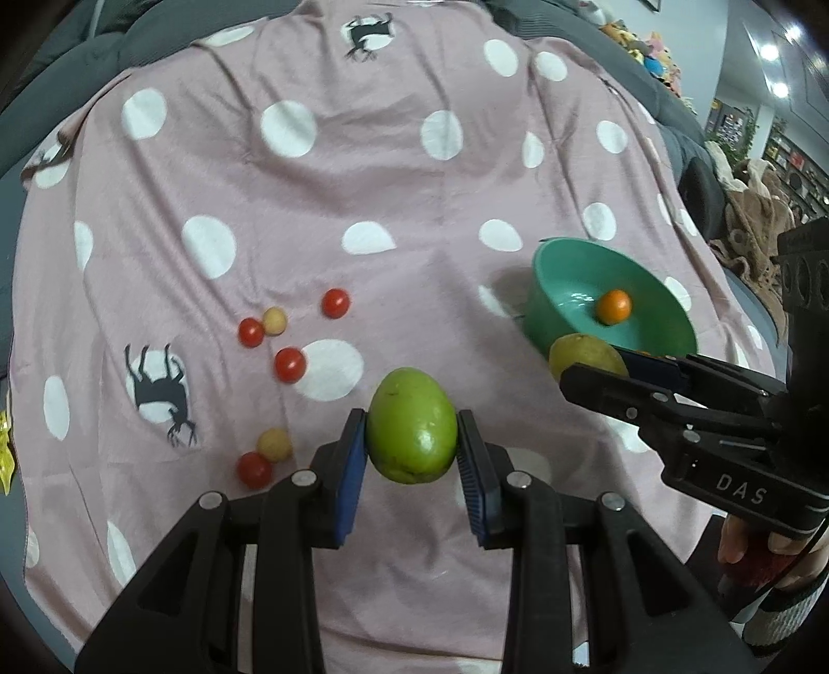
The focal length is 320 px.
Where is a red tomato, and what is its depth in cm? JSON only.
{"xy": [289, 363], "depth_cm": 25.7}
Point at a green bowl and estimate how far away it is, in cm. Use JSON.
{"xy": [574, 272], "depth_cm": 34.8}
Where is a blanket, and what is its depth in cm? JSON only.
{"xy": [395, 153], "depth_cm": 34.5}
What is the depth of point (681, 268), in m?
0.426
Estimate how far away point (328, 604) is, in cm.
13.3
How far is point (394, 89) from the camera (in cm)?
29.4
